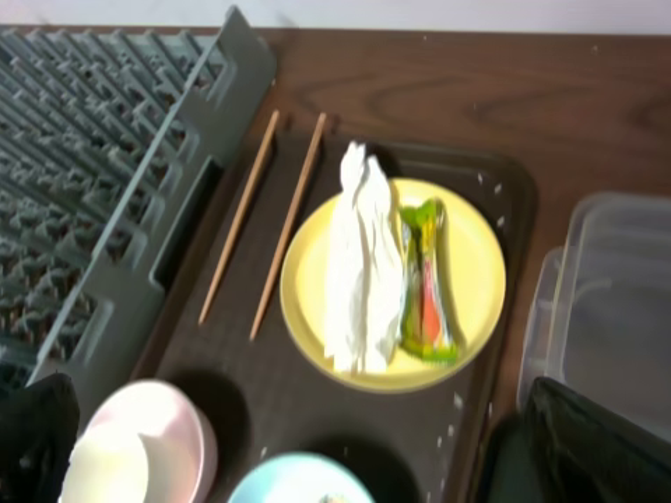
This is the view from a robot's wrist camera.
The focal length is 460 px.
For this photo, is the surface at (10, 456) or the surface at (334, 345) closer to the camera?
the surface at (10, 456)
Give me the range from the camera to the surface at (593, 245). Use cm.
30.0 cm
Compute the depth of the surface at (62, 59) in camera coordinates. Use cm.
60.8 cm
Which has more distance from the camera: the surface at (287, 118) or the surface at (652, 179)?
the surface at (287, 118)
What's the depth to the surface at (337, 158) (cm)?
46.4 cm
